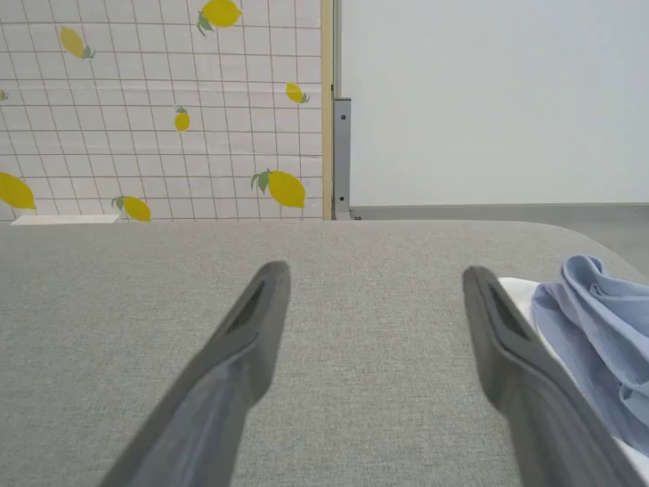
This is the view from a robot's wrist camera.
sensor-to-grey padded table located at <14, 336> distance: 0.315 metres
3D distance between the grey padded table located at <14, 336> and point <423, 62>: 0.980 metres
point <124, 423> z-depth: 0.253 metres
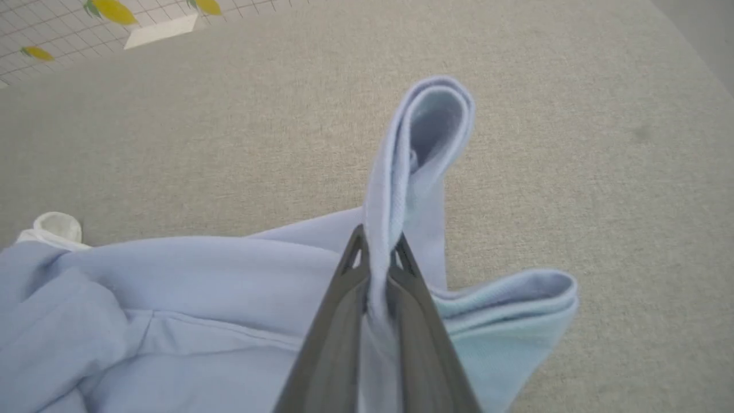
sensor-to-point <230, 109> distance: 0.258 metres
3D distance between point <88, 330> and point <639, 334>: 0.326 metres
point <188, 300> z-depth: 0.173 metres
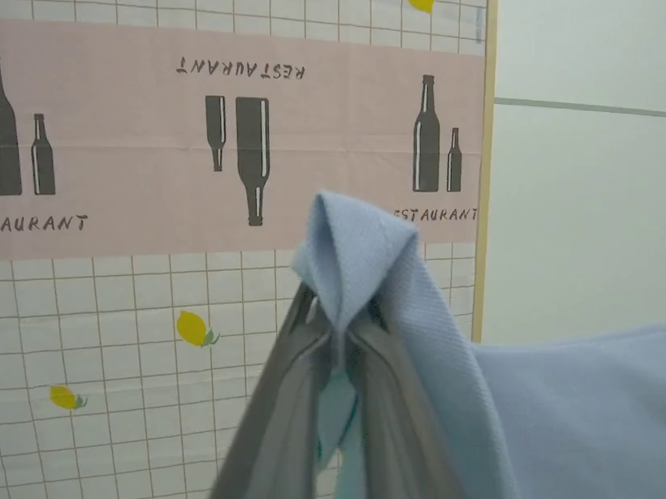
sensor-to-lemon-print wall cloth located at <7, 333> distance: 0.507 metres
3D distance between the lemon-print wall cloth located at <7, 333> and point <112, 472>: 0.255 metres
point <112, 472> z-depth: 0.575 metres
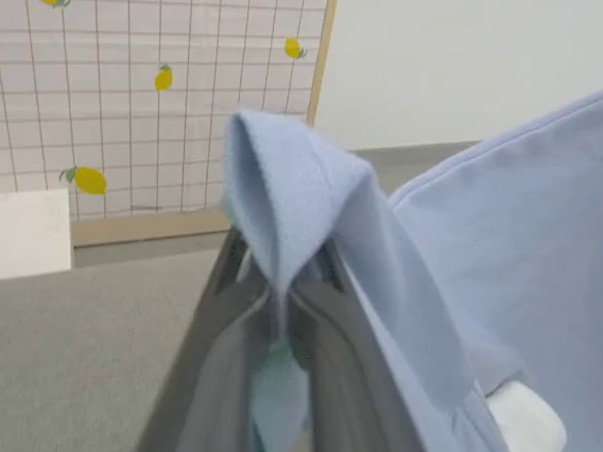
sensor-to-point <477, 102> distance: 1.426 metres
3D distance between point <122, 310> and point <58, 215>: 0.507 metres
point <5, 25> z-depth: 0.712 metres
